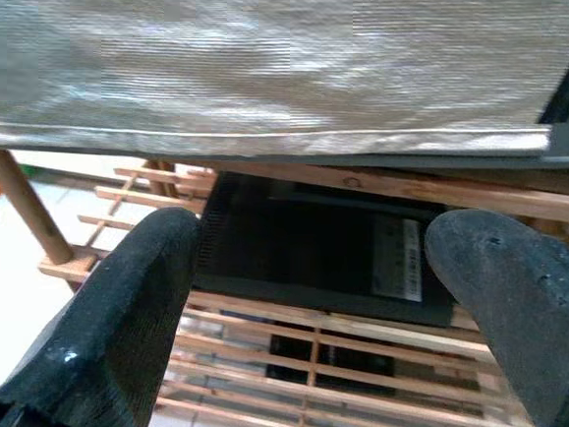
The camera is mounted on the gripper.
- From the camera, how far is pixel [242, 14]? No need to be exact.
- 7 inches.
- Tell me the distance from the viewpoint to pixel [504, 241]. No need to be exact.
- 3 inches.
- How far into the scene is pixel [335, 26], counting from the camera? No need to be exact.
- 7 inches.
- Please determine how far apart pixel [120, 324] and pixel [556, 366] are. No need to be exact.
- 3 inches.
